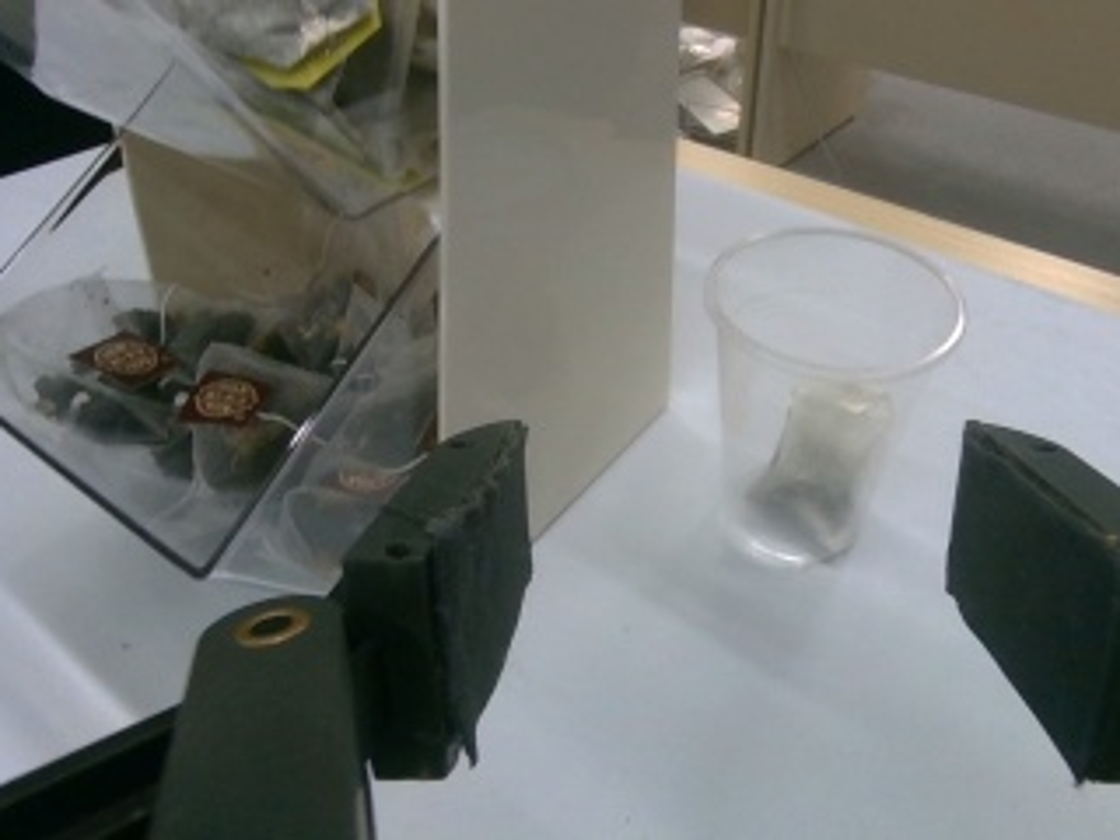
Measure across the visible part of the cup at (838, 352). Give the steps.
Real size ≈ 10.0 cm
Edge pixels: (828, 230), (854, 540)
Apparent size = sqrt((854 - 828)^2 + (540 - 230)^2) = 311 px
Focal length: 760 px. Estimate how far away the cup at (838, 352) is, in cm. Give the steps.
Distance from the camera = focal length * real size / apparent size = 760 * 10.0 / 311 = 24.4 cm
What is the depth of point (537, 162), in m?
0.182
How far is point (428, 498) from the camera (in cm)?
7.9
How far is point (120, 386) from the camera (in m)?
0.208
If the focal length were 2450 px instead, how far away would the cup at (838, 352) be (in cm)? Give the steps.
Distance from the camera = focal length * real size / apparent size = 2450 * 10.0 / 311 = 78.8 cm
